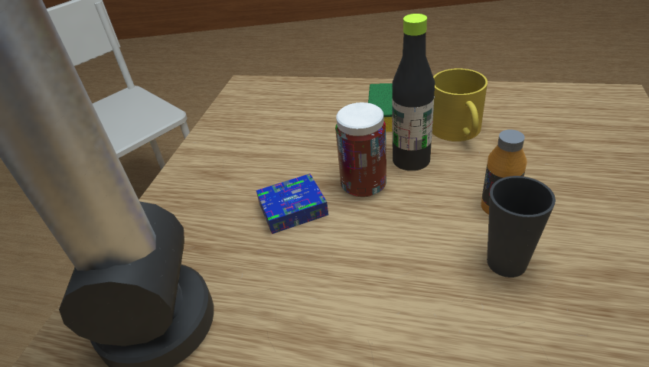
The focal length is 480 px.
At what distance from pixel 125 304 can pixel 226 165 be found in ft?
1.23

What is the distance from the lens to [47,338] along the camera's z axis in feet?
1.87

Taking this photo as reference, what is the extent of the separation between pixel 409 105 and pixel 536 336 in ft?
1.10

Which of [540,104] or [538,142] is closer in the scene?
[538,142]

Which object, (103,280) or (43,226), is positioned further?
(43,226)

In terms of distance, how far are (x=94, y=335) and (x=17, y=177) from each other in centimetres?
18.7

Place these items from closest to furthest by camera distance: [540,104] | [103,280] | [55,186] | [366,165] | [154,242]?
1. [55,186]
2. [103,280]
3. [154,242]
4. [366,165]
5. [540,104]

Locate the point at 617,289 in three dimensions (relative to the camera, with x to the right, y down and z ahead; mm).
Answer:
(336, 122, 548)

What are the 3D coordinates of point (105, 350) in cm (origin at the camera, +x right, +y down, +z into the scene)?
(-23.4, 17.9, 51.0)

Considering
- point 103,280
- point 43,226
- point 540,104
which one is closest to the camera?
point 103,280

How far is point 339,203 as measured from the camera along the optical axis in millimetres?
703

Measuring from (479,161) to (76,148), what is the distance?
22.58 inches

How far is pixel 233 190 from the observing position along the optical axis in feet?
2.46

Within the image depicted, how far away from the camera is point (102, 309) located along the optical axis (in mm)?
457

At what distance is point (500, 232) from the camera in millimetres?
531

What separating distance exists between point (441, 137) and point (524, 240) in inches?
12.20

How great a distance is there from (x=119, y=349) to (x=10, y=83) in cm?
30.7

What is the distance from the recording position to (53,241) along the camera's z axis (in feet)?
6.60

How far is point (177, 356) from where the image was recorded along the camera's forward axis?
51.9 cm

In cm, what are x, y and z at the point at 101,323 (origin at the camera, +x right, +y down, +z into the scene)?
(-22.0, 13.9, 47.1)

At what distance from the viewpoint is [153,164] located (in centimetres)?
237.8

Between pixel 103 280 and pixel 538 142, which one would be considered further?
pixel 538 142

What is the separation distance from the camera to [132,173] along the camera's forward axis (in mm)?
2335
